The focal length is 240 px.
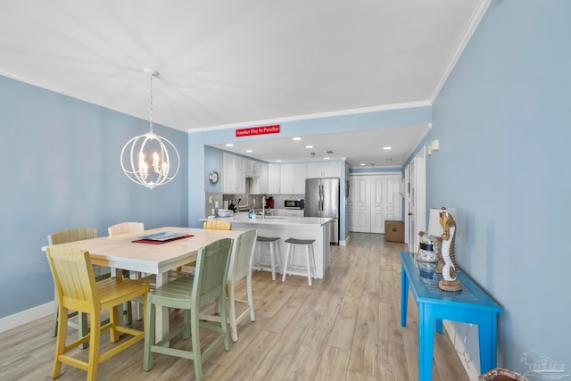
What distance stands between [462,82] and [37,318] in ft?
15.7

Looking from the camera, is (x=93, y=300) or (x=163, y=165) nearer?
(x=93, y=300)

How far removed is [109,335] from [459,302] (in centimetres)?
291

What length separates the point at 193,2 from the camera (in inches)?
61.2

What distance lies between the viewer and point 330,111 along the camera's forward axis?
3566 mm

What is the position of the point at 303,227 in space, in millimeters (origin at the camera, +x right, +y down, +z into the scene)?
(304, 624, 4043)

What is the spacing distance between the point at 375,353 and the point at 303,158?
509 cm

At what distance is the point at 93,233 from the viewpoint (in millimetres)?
2668

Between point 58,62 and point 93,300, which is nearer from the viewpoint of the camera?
point 93,300

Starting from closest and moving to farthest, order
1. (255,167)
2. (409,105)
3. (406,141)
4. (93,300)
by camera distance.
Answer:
1. (93,300)
2. (409,105)
3. (406,141)
4. (255,167)

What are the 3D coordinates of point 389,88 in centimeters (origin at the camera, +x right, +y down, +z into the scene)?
(119, -116, 277)

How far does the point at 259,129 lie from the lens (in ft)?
13.3

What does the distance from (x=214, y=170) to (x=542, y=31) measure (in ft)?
15.3

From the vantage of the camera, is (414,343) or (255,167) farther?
(255,167)

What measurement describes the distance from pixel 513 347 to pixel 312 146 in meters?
4.00

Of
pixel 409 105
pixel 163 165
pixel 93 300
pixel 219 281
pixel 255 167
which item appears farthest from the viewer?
pixel 255 167

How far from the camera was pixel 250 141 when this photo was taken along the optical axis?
4352 mm

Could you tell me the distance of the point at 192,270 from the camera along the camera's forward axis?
161 inches

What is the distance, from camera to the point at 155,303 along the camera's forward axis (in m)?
1.84

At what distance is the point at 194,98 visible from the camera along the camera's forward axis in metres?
3.09

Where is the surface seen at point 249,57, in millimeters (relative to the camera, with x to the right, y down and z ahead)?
(-323, -1188, 2172)

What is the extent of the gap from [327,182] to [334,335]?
453 cm

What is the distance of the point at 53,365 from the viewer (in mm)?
1905
